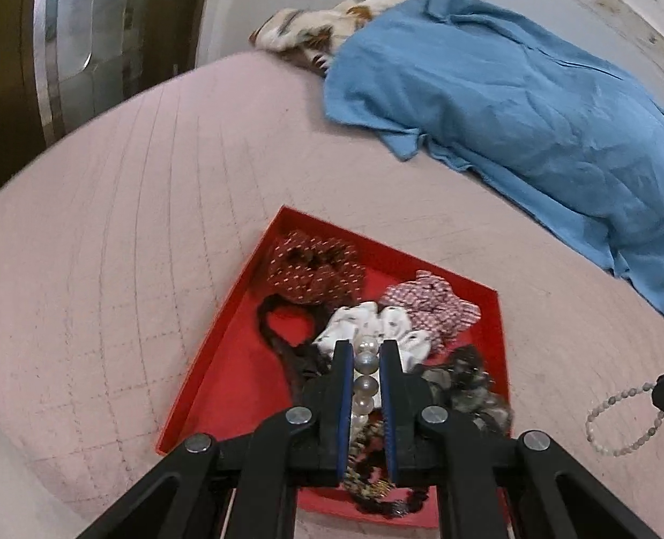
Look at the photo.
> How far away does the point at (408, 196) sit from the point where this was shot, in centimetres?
44.1
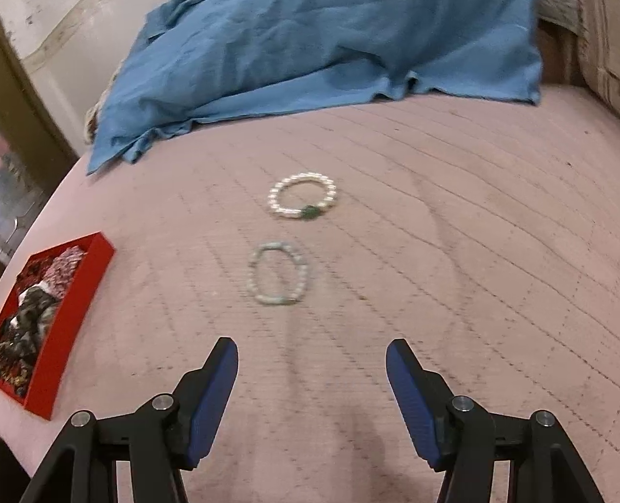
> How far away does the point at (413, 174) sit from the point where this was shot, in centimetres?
27.7
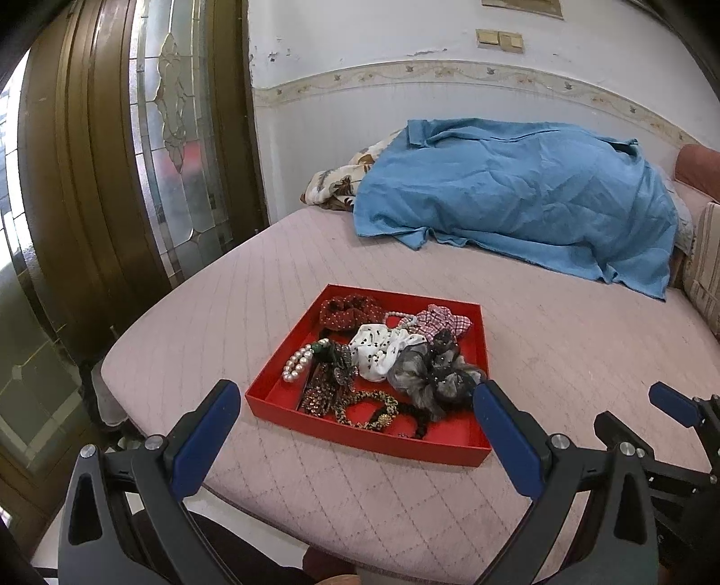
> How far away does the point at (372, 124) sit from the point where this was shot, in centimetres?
92.0
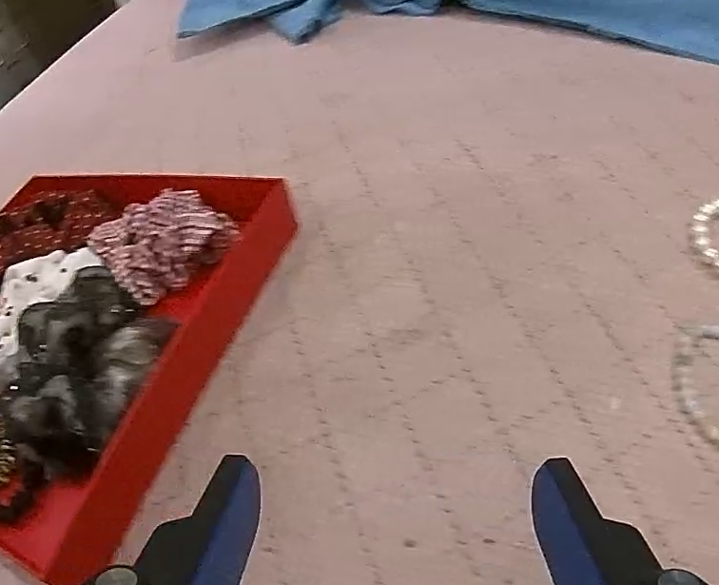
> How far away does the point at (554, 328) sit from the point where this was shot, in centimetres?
25.5
